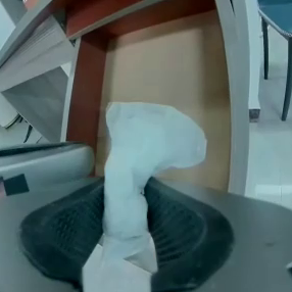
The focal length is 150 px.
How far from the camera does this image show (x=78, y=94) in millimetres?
183

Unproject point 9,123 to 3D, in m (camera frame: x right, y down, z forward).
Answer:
(-1.404, -0.135, 1.237)

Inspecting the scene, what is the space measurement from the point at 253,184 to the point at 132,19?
0.764 meters

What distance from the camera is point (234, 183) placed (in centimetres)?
10.5

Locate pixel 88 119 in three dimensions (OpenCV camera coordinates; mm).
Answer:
(-82, -36, 207)

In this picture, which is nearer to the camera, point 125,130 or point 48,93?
point 125,130

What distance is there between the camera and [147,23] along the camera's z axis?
0.169m

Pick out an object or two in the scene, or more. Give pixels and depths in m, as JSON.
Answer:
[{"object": "open drawer", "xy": [157, 73], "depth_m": 0.178}]

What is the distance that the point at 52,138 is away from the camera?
77.9 centimetres

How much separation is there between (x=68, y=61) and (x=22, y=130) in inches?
54.47

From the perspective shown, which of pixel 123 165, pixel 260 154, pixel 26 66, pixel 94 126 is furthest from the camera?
pixel 260 154

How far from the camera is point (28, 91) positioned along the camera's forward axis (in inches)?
23.15

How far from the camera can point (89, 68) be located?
189mm

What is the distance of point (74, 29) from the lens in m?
0.149

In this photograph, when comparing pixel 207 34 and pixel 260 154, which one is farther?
pixel 260 154

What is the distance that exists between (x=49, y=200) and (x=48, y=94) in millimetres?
831

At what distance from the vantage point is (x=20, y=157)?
84mm

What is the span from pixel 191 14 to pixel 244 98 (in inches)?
5.56
